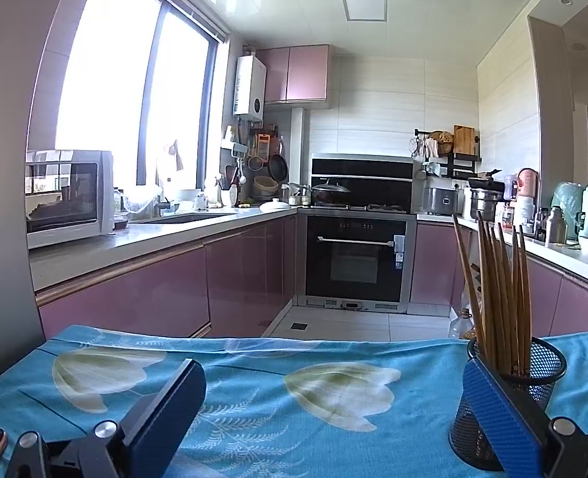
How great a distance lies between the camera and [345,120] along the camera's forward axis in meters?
2.833

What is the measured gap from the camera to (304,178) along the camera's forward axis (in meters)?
2.924

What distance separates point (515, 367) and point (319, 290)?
234.3 cm

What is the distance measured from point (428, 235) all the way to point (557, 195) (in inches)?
42.15

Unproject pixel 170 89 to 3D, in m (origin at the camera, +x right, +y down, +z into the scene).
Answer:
(-0.847, -1.007, 1.885)

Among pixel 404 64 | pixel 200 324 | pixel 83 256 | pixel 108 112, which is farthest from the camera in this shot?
pixel 404 64

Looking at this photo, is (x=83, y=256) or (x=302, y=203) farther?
(x=302, y=203)

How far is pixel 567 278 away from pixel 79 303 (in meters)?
1.323

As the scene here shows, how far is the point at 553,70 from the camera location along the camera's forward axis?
1.274 m

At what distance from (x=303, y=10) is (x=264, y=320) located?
219.3 cm

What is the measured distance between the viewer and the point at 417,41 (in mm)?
2202

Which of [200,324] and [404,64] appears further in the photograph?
[404,64]

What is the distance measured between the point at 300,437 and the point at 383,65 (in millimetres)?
3138

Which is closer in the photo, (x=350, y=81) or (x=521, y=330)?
(x=521, y=330)

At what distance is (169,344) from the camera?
1.330 feet

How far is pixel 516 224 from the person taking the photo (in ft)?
5.020

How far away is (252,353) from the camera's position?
15.16 inches

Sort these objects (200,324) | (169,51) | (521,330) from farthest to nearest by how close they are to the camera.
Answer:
(169,51) > (200,324) > (521,330)

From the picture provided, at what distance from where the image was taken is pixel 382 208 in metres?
2.501

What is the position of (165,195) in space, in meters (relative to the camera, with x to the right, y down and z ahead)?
(-0.673, -0.237, 1.578)

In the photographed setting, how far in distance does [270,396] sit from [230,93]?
253.3 cm

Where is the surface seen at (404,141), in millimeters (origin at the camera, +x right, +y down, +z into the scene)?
(981, -905, 2725)

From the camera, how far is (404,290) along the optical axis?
2.349 meters
